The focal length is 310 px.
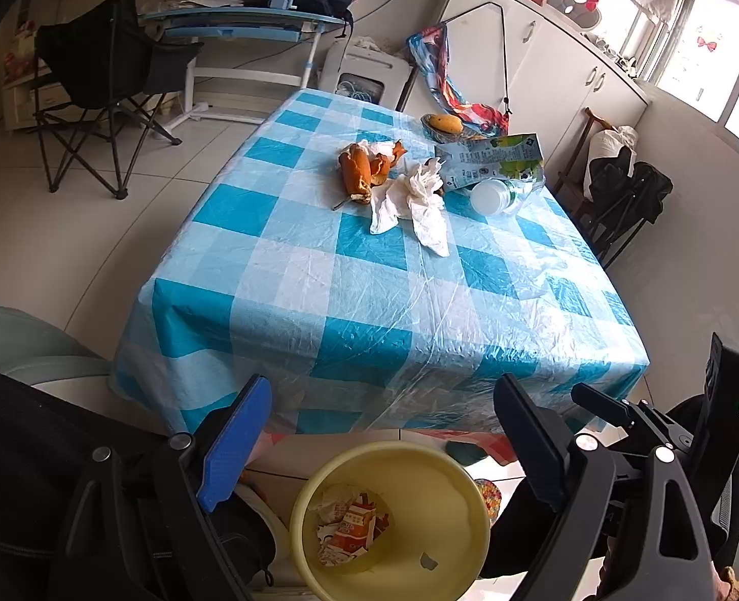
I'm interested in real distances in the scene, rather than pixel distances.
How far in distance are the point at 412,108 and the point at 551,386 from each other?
1267 mm

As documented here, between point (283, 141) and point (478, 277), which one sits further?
point (283, 141)

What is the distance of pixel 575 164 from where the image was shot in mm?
1201

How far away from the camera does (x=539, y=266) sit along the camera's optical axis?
296 mm

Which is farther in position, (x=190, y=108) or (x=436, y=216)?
(x=190, y=108)

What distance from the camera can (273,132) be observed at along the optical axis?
312 millimetres

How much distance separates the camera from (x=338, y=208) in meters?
0.25

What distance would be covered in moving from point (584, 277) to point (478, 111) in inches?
42.98

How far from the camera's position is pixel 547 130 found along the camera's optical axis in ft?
3.75

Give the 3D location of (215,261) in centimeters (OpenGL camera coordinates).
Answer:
(-9.6, 2.4, -17.7)

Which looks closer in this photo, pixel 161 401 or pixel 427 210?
pixel 161 401

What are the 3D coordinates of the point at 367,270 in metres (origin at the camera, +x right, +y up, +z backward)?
(-0.001, 0.021, -0.213)

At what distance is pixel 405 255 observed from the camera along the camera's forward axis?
0.24 meters

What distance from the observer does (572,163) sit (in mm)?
1206

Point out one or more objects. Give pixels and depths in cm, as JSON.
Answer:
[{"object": "yellow bin", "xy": [464, 517], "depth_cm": 29.4}]

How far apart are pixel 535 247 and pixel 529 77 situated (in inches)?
47.55

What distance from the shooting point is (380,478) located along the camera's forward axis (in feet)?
1.35

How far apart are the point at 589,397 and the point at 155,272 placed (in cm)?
31.3
